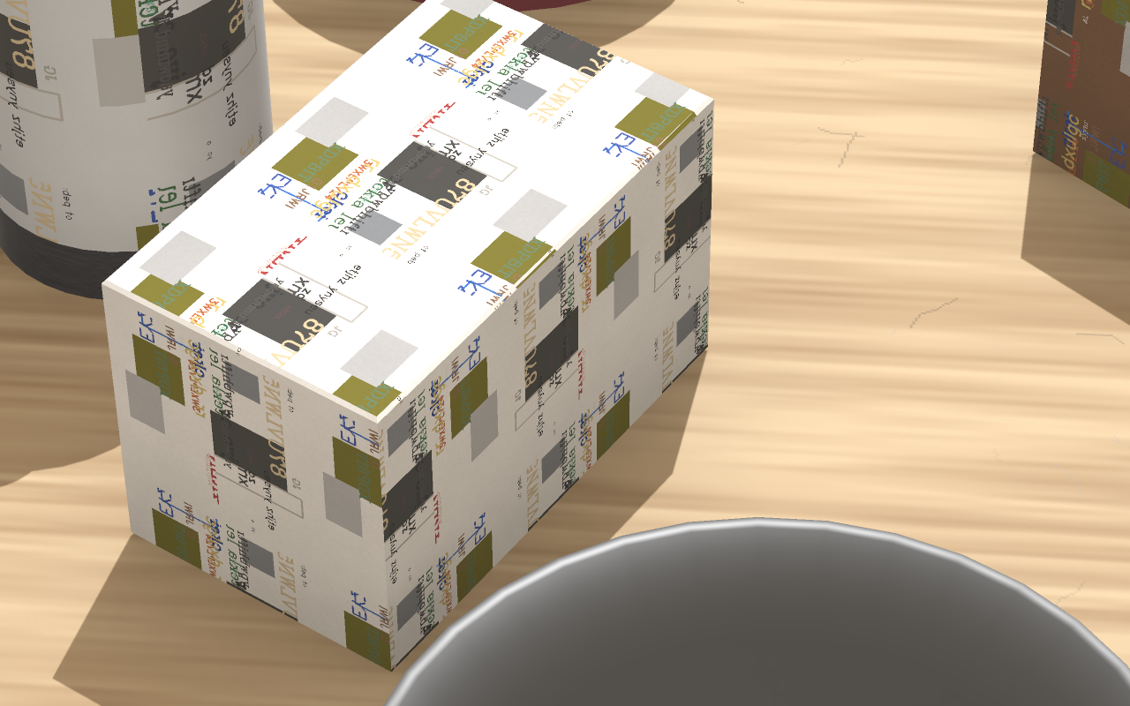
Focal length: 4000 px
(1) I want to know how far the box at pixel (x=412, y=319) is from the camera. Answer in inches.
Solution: 31.0in
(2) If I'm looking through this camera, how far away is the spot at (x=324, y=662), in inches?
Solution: 32.4in
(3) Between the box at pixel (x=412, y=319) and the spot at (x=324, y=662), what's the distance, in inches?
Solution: 3.2in
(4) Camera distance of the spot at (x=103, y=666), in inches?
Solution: 32.4in
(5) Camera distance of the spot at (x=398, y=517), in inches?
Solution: 31.2in
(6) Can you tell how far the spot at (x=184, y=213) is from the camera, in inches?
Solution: 31.9in
